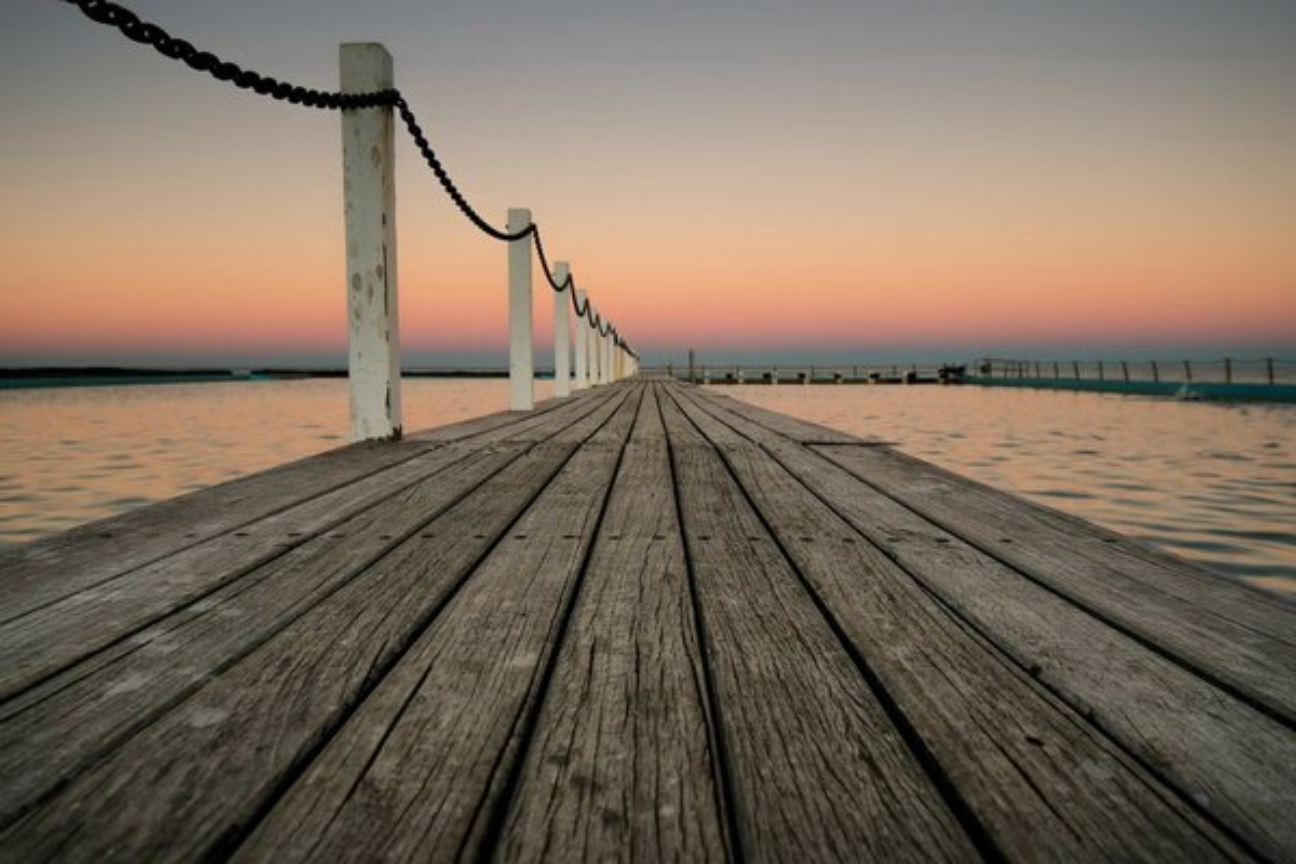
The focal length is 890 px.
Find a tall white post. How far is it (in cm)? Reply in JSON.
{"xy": [372, 247], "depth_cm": 258.2}
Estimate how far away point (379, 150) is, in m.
2.588
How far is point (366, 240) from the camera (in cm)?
257.9
